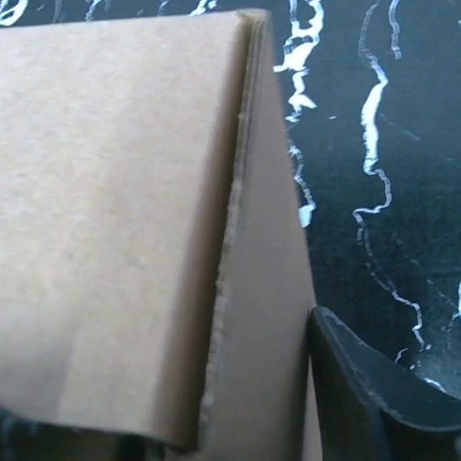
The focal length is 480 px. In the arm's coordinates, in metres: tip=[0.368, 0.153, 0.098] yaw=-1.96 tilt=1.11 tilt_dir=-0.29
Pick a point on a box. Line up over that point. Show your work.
Box: pixel (88, 262)
Where the gripper would land: (257, 318)
Error right in the image ~ -0.004 m
Error up in the image ~ -0.001 m
Image right, in the arm's axes = (cos(yaw), sin(yaw)) = (cos(-1.96), sin(-1.96)) = (-0.379, -0.925)
Image up, in the arm's axes = (-sin(yaw), cos(yaw)) = (0.925, -0.379)
Move = error right * image right + error up * image up = -0.004 * (-0.379, -0.925) + (-0.001) * (0.925, -0.379) = (0.001, 0.004) m
Target = tip + move = (0.368, 0.153) + (0.001, 0.004) = (0.369, 0.157) m
Distance to move = sqrt(0.001**2 + 0.004**2) = 0.004 m
Lined up already (within 0.02 m)? 0.004 < 0.02, so yes
